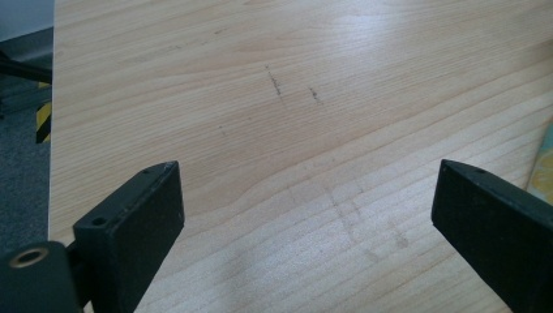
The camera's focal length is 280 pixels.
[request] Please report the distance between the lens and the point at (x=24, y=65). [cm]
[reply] around 95.1 centimetres
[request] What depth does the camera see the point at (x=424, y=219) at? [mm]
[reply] around 140 millimetres
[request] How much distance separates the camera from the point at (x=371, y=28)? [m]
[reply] around 0.214 metres
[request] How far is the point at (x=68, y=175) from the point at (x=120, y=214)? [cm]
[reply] around 13.8 centimetres
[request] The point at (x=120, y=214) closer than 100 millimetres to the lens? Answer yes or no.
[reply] yes
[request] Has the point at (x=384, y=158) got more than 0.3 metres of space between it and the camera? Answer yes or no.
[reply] no
